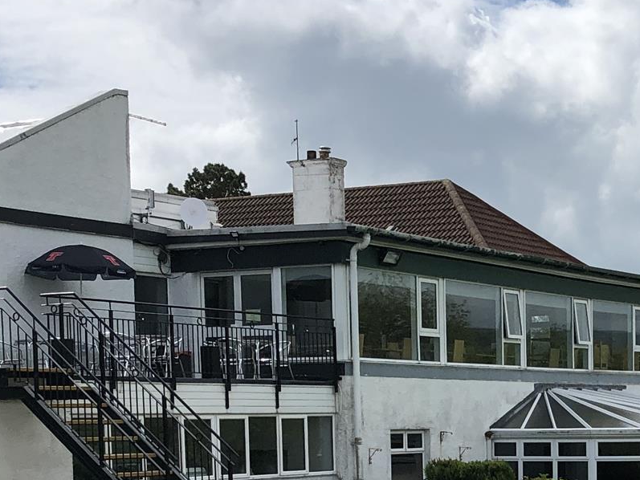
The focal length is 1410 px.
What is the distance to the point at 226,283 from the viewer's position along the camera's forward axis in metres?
23.5

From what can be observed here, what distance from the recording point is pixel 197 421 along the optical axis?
19750mm

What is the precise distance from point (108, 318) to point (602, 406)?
33.4 ft

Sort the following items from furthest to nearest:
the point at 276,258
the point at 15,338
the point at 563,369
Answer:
the point at 563,369, the point at 276,258, the point at 15,338

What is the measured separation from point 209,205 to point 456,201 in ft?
17.6

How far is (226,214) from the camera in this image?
34311 mm

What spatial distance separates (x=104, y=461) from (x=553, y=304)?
13.9m

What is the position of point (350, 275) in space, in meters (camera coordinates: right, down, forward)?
(0.48, 0.56, 22.00)

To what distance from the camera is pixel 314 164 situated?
2451 cm

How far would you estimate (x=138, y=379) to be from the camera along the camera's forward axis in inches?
725

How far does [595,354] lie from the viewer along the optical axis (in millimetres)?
29253

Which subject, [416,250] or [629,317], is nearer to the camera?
[416,250]

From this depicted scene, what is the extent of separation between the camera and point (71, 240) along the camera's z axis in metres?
21.5

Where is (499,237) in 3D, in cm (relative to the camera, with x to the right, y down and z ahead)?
(391, -5, 3044)

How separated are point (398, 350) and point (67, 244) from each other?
567cm

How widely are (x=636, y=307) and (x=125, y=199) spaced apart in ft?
43.8

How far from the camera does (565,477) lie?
25007mm

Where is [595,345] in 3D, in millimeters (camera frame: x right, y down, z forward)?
(5808, 2222, 29278)

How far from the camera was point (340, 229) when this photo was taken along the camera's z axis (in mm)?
21592

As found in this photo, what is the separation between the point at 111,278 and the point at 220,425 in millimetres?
2689

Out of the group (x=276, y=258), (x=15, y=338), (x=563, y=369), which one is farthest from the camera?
(x=563, y=369)

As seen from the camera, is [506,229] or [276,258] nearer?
[276,258]

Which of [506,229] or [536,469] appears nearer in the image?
[536,469]
